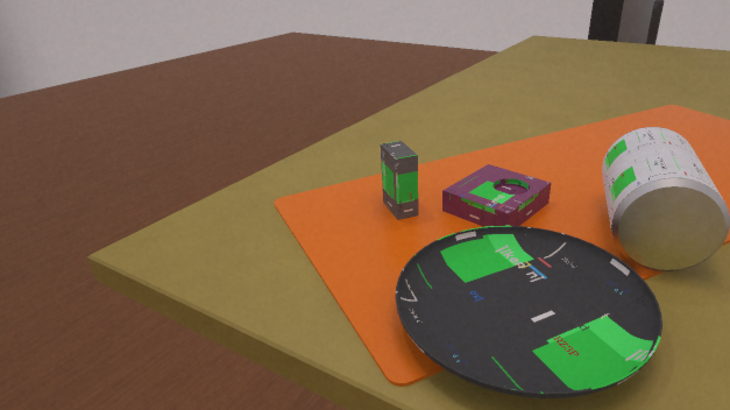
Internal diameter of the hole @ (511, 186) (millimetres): 32
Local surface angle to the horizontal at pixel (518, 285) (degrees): 0
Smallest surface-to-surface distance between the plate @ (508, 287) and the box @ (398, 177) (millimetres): 63
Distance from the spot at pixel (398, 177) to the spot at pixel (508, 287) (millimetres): 132
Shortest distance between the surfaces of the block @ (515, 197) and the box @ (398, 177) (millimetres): 23
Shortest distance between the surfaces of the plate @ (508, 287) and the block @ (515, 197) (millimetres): 13
